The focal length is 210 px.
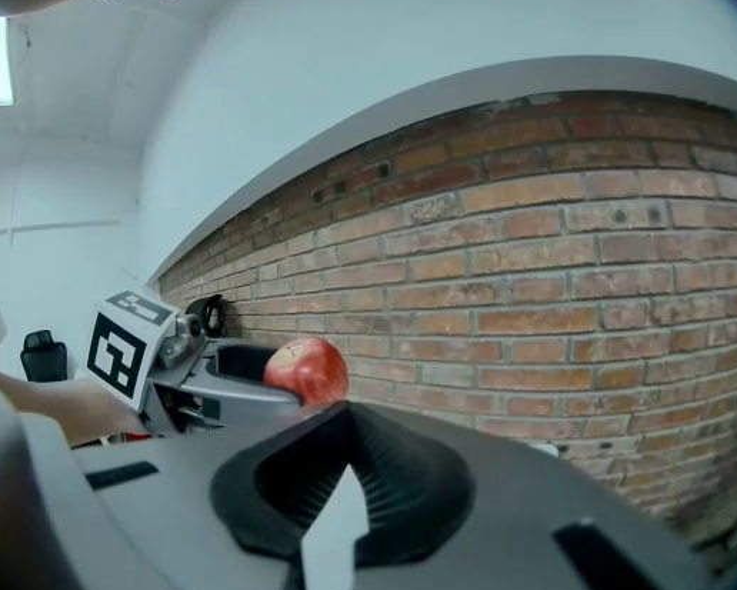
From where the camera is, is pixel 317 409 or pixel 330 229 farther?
pixel 330 229

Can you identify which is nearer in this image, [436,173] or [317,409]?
[317,409]

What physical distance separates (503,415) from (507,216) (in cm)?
39.4

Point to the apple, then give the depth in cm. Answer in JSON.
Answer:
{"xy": [309, 369], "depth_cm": 17.5}

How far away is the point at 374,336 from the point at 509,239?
350mm

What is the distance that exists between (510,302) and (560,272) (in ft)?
0.347

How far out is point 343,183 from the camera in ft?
1.630

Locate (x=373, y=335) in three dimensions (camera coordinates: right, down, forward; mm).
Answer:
(12, 96, 510)

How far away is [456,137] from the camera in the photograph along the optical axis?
0.363 meters

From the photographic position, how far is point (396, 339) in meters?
0.483

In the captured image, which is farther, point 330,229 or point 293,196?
point 293,196

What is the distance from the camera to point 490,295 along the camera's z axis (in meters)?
0.377

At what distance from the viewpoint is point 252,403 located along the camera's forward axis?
13.8 cm

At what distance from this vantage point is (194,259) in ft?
3.314

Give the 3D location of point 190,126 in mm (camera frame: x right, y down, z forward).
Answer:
(-819, -797, 674)

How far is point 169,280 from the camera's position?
138.7cm

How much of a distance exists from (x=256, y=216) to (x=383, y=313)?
560mm

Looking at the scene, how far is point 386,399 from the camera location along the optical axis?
51.0 centimetres
